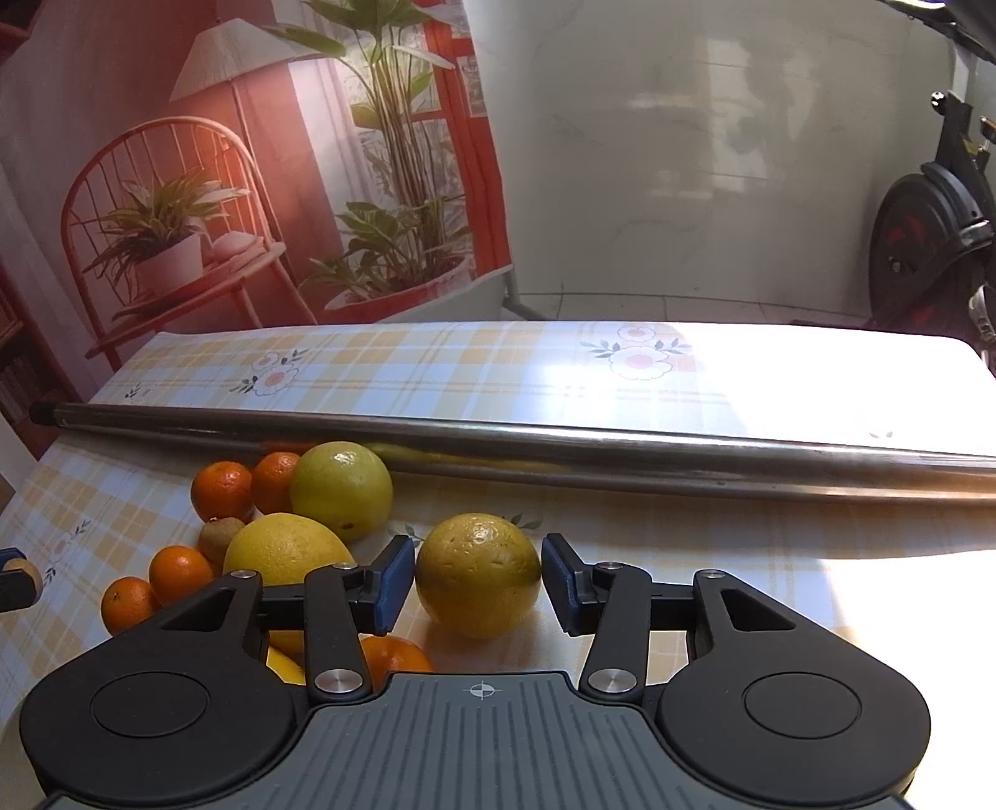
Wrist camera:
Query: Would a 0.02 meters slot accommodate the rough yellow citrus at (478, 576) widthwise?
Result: no
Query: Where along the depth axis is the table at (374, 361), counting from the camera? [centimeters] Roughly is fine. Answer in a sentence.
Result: The distance from the camera to the table at (374, 361) is 33 centimeters.
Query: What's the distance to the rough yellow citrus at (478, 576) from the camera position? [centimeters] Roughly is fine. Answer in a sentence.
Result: Seen from the camera, the rough yellow citrus at (478, 576) lies at a depth of 13 centimeters.
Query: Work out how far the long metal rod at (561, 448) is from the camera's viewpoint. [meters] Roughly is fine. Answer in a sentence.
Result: From the lens, the long metal rod at (561, 448) is about 0.20 meters away.
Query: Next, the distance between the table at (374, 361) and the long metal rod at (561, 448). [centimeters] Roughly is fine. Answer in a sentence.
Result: From the table at (374, 361) to the long metal rod at (561, 448) it is 18 centimeters.
